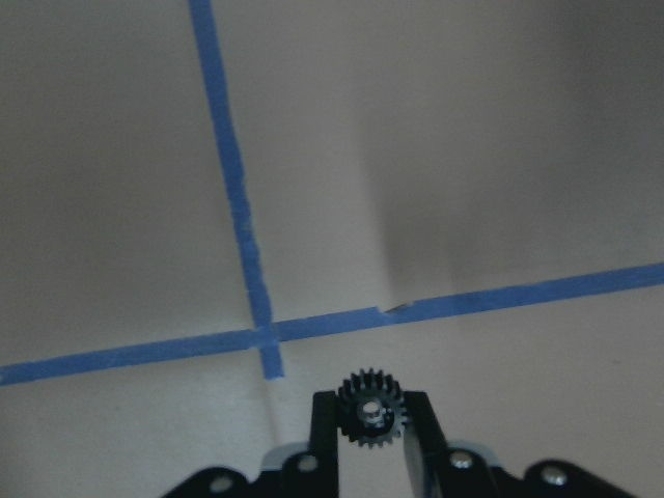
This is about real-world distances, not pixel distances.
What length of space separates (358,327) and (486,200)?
0.082 m

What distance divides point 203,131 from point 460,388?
0.556ft

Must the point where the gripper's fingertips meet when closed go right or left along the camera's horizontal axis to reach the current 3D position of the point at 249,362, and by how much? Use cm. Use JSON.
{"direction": "left", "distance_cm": 5.3}

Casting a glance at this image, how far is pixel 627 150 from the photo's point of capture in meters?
0.211

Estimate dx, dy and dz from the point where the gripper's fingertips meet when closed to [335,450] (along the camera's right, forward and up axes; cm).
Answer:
(-1.1, -4.1, 0.8)

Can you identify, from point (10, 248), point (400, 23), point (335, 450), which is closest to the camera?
point (335, 450)

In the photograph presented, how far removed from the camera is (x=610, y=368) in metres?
0.224

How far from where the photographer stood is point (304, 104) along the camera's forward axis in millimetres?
216

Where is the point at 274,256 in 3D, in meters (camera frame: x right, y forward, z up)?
(-0.028, 0.226, -0.004)

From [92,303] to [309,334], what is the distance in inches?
4.21

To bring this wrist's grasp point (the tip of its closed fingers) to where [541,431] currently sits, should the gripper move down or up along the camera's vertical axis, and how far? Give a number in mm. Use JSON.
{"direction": "down", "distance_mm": 29}

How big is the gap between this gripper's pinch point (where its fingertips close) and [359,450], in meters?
0.083

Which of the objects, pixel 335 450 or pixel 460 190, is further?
pixel 460 190

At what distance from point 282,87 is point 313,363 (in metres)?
0.129

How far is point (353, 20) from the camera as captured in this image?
0.210m

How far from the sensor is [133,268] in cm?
23.1

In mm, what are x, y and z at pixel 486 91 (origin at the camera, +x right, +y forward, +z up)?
(66, 211, 69)

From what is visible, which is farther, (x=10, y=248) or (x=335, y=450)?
(x=10, y=248)

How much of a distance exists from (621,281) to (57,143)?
26.8cm

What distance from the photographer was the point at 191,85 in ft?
0.716

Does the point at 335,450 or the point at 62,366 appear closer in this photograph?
the point at 335,450

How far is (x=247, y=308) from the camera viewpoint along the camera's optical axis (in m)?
0.230

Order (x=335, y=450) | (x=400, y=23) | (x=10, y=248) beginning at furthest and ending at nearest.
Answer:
(x=10, y=248), (x=400, y=23), (x=335, y=450)

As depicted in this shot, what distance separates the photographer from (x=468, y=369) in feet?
0.747

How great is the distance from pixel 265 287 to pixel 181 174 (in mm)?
65

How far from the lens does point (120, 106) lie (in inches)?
8.71

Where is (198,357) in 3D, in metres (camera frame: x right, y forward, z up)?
(-0.066, 0.235, -0.053)
